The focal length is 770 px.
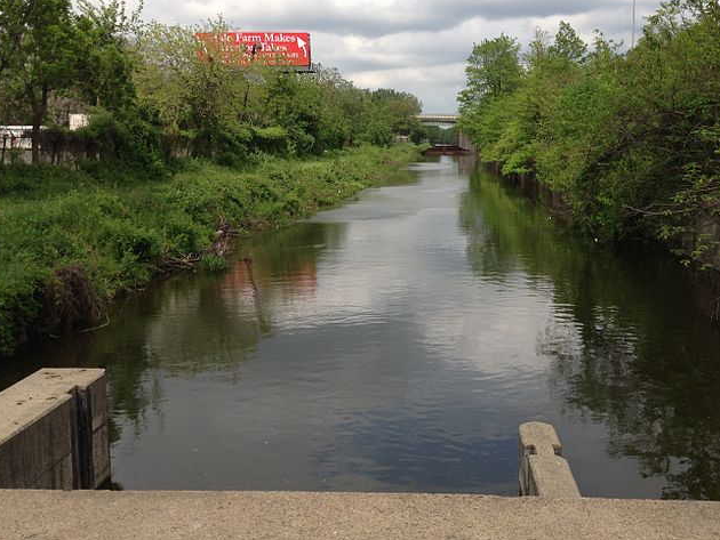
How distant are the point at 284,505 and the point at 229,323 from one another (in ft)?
37.3

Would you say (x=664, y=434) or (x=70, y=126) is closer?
(x=664, y=434)

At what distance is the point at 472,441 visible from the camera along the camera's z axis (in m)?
10.5

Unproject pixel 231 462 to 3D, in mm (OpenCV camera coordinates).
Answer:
(-1637, 2458, 9929)

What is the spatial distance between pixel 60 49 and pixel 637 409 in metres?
22.9

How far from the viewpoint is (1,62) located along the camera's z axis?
79.6 ft

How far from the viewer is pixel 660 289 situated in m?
20.0

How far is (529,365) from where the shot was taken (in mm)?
13574

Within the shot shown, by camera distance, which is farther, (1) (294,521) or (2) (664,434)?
(2) (664,434)

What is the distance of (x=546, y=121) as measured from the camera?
1777 inches

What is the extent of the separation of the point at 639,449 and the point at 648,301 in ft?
29.8

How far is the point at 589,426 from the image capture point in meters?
11.1

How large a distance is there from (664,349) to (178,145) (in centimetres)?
3090

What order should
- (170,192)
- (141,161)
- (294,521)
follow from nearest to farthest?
(294,521), (170,192), (141,161)

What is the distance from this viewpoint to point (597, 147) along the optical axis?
20.7m

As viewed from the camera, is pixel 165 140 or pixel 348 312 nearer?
pixel 348 312

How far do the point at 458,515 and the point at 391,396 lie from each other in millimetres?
6603

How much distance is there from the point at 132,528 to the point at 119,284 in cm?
1455

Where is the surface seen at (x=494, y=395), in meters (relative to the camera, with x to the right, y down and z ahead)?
(2.11, 1.97, 12.12)

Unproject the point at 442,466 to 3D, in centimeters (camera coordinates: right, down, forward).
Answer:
(104, 247, 975)

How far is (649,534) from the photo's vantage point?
5217 mm

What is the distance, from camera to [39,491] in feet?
20.3

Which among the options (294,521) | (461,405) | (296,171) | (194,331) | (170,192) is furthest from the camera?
(296,171)
